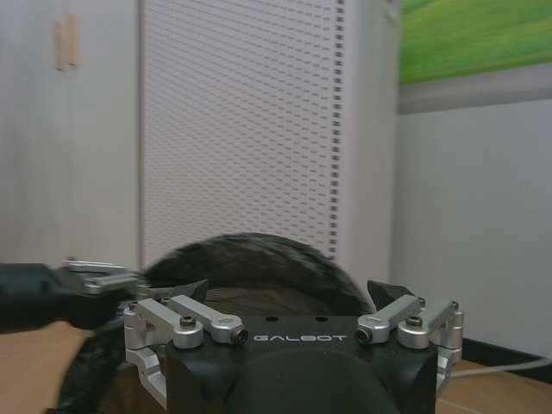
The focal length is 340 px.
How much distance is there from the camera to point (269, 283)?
0.990ft

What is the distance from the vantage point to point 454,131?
0.901m

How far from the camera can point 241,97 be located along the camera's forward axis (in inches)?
25.40

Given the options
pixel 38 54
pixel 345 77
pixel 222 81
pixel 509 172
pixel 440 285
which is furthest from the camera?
pixel 38 54

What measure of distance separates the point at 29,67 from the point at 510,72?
158.2cm

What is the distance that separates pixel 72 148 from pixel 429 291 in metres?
1.203

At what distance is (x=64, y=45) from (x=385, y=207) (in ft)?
3.761

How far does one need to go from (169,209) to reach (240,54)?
0.372 metres

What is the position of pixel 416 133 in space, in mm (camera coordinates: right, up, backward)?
(412, 222, -956)

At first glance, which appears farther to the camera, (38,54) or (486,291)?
(38,54)

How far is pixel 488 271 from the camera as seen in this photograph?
34.40 inches

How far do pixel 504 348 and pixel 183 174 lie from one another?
0.912 metres

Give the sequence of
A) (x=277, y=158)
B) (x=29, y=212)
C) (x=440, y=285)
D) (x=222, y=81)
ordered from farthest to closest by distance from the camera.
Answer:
(x=29, y=212), (x=440, y=285), (x=222, y=81), (x=277, y=158)

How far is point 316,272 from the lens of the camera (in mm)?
263

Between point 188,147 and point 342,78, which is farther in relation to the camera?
point 188,147

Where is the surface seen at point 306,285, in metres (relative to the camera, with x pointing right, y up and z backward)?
(0.029, -0.060, -0.276)

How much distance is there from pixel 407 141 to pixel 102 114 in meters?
0.906

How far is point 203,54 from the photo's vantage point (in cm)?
69.8

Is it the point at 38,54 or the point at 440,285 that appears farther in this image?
the point at 38,54

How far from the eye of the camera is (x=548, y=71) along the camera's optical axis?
78.2 centimetres

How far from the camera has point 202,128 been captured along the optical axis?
2.326 ft

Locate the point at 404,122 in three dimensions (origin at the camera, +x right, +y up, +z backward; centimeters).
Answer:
(38.3, 25.8, -97.0)

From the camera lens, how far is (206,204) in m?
0.713
